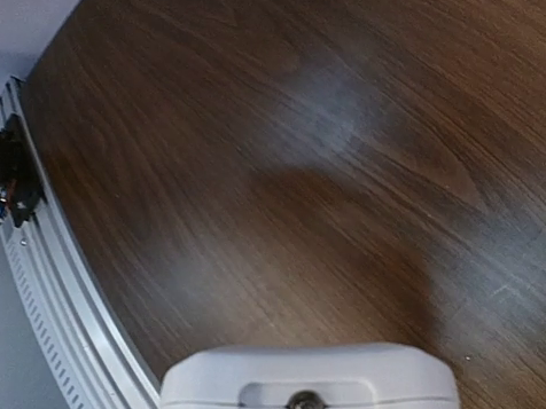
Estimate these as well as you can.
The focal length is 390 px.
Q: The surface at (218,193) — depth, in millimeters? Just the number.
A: 305
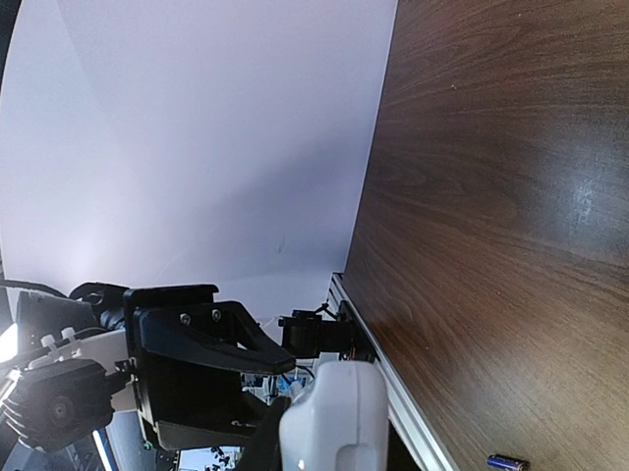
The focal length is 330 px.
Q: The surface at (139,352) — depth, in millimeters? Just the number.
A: 153
